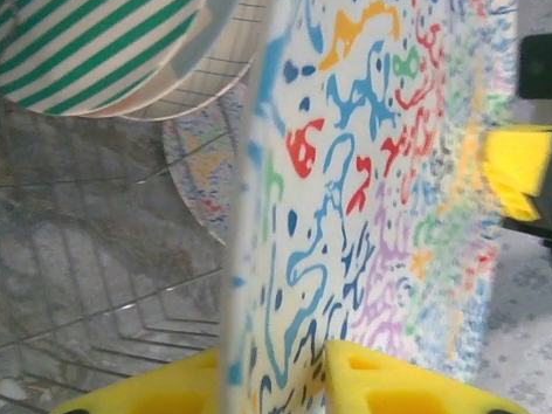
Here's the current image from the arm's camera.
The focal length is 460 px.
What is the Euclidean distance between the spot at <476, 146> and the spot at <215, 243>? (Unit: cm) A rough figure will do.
My estimate is 36 cm.
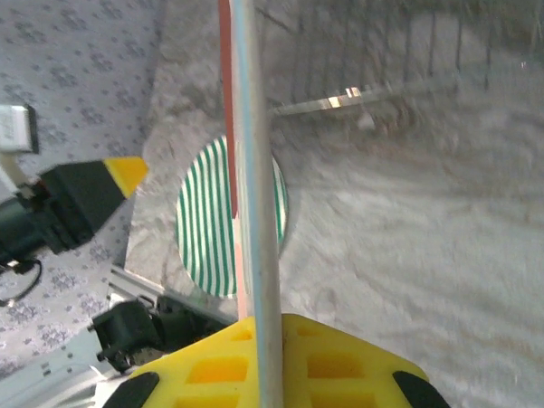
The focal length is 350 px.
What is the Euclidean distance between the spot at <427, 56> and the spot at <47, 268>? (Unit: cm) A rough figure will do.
My estimate is 75 cm.
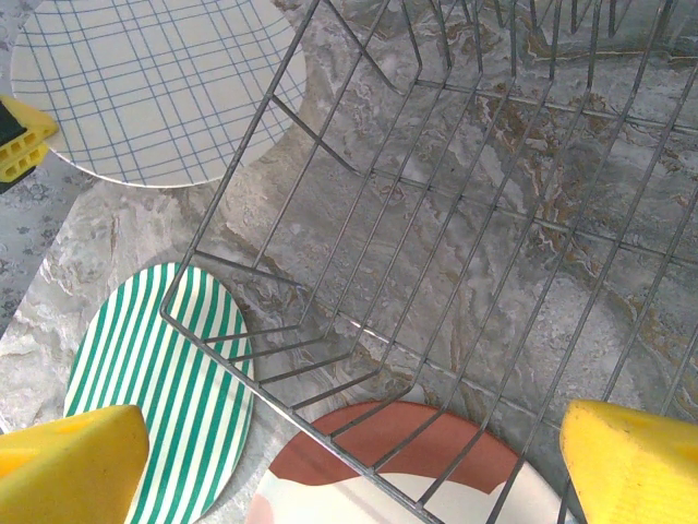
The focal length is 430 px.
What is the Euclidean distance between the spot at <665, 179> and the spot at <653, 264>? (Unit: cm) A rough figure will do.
My estimate is 6 cm.
